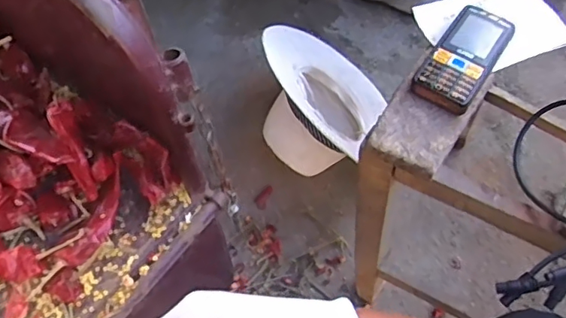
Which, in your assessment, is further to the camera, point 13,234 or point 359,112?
point 359,112

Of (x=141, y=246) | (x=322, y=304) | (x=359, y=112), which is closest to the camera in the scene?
(x=322, y=304)

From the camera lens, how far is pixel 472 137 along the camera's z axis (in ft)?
3.148

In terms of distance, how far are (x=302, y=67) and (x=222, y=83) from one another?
0.236 metres

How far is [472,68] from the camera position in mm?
479

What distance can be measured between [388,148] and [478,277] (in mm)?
466

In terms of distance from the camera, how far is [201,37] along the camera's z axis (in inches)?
46.44

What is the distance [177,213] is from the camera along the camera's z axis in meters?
0.501

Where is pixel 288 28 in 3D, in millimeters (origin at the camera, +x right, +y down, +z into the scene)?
(10, -230, 939)

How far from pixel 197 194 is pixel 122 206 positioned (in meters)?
0.067

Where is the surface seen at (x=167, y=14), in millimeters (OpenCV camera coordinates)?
(-257, -325, 1224)

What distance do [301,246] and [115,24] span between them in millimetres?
592

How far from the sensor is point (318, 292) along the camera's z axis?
0.843 m

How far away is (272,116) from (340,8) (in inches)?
15.64

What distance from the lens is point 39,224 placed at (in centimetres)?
49.2

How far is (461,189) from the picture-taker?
46.3cm

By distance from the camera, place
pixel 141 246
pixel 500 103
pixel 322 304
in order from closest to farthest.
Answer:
pixel 322 304
pixel 141 246
pixel 500 103

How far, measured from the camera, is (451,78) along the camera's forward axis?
475 mm

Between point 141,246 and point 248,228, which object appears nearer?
point 141,246

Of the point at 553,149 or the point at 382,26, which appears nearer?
the point at 553,149

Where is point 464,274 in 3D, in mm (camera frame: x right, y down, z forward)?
(291, 185, 834)

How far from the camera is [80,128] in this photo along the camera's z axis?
20.68 inches

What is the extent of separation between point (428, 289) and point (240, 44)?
2.159 ft
